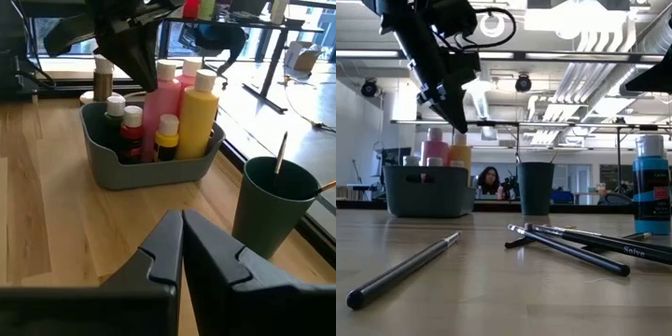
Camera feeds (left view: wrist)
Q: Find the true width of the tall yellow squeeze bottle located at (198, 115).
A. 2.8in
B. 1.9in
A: B
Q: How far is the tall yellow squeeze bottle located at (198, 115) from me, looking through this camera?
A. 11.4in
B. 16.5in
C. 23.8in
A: B
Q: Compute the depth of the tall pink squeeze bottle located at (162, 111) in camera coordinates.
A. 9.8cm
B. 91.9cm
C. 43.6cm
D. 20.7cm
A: C
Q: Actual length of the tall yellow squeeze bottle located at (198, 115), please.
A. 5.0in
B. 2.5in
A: A
